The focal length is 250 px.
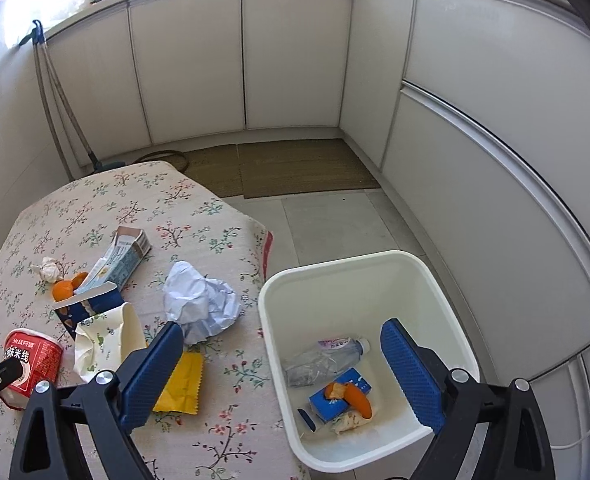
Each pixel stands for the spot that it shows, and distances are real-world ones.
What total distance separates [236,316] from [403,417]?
0.316m

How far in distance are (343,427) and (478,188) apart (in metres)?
0.520

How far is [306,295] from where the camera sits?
31.5 cm

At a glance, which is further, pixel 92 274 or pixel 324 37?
pixel 324 37

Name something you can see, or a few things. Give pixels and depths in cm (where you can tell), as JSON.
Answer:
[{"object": "table", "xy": [230, 436], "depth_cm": 16.8}, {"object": "white bin", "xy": [444, 307], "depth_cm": 26.6}, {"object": "mop handle", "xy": [64, 100]}, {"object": "floor mat", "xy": [287, 167], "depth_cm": 93.2}, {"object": "bottle", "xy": [324, 357], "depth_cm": 43.5}]

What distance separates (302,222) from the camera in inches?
28.98

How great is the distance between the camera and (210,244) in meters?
0.318

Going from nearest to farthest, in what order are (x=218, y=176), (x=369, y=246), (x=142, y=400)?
1. (x=142, y=400)
2. (x=369, y=246)
3. (x=218, y=176)

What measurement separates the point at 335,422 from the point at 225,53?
1104 mm

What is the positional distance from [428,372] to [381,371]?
420mm

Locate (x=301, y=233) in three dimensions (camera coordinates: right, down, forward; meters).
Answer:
(0.018, -0.019, 0.707)

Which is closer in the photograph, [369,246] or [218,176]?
[369,246]

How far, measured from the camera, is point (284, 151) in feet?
3.334

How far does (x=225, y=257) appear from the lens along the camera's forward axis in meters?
0.304

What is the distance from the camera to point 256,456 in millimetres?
157

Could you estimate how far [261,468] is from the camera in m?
0.150

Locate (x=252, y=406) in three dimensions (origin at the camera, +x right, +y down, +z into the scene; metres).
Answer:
(-0.037, 0.148, 0.190)

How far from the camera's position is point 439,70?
41.6 cm
